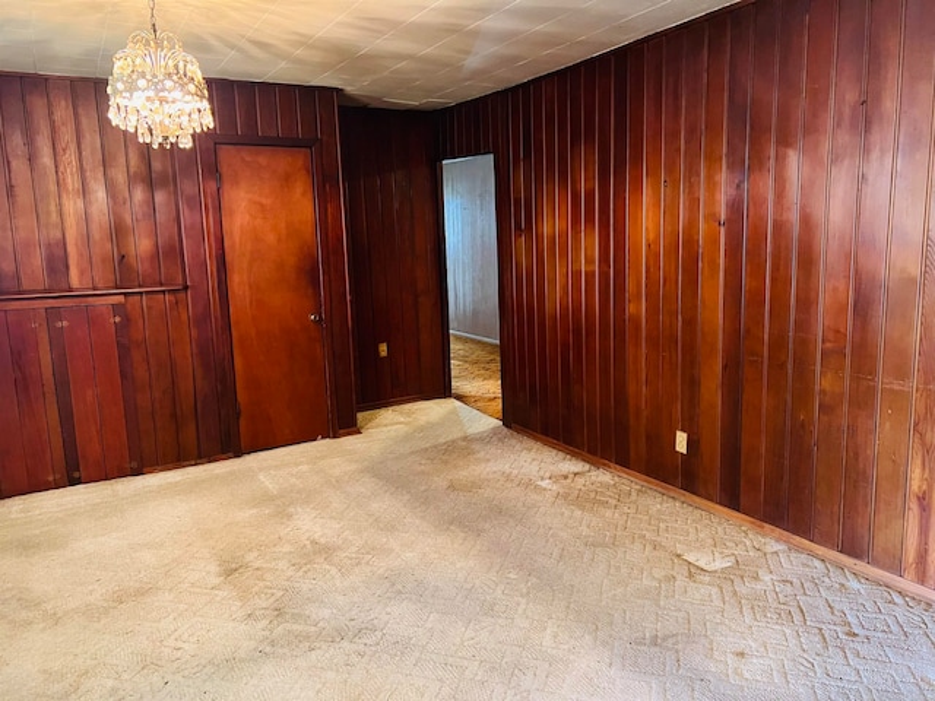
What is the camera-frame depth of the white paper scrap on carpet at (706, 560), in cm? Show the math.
Edge pixels: (679, 557), (735, 559)
Real size across the line of sight ≈ 23.5 cm
Size in the image = √((735 - 679)² + (559 - 557)²) = 56 px
Focal length ≈ 680 px
Distance from the camera = focal length · real size / size in the image = 680 · 23.5 / 56 = 285.4 cm
